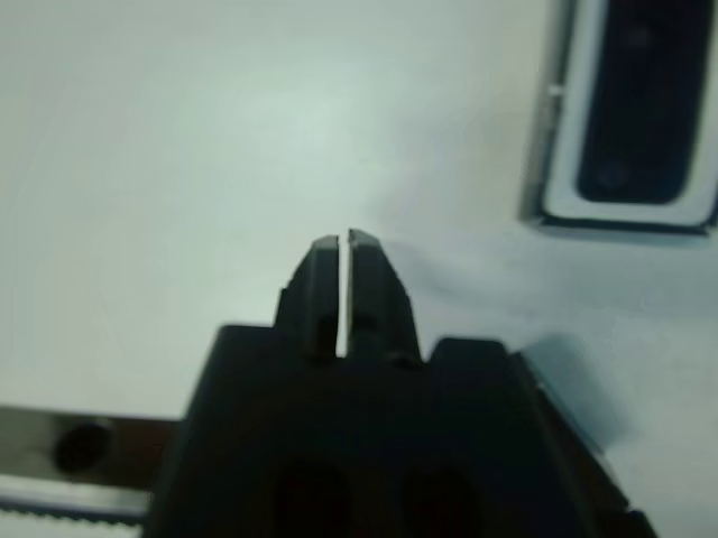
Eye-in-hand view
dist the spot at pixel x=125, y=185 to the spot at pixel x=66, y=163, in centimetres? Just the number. 4.0
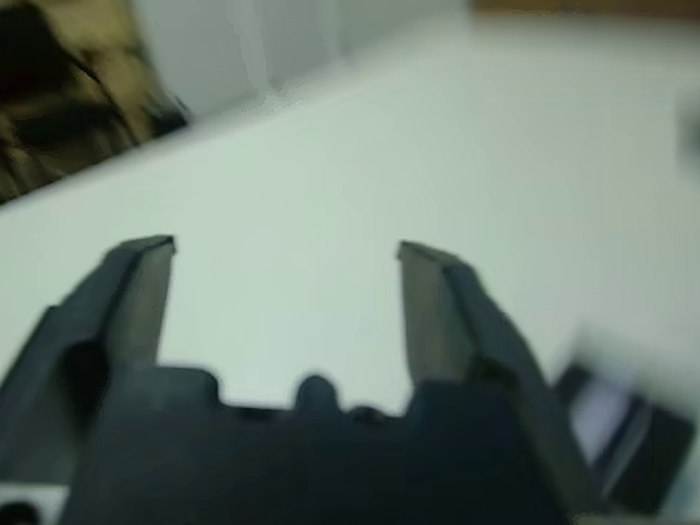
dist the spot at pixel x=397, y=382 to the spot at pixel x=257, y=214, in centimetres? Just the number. 23.2
